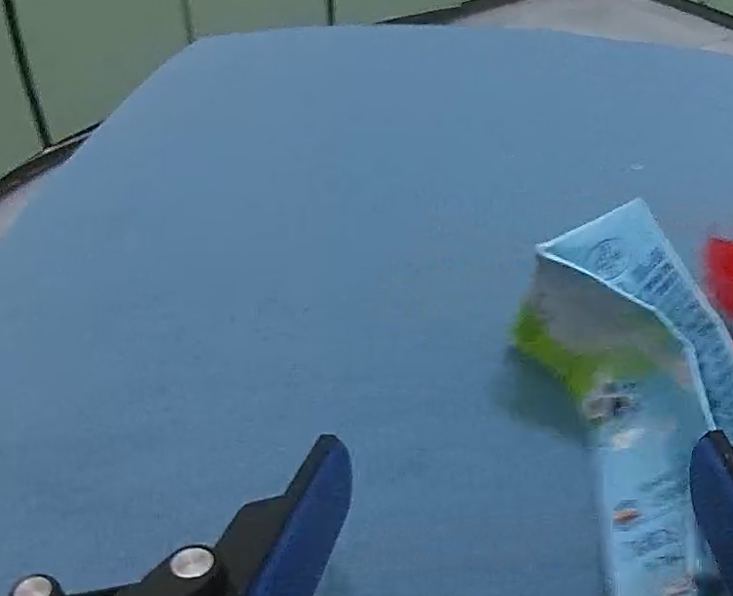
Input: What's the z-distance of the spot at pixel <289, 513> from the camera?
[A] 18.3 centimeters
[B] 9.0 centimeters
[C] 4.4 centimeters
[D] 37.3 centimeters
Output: [B] 9.0 centimeters
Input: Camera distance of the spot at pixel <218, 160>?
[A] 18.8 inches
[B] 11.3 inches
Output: [B] 11.3 inches
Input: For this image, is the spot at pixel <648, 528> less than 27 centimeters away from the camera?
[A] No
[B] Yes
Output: [B] Yes
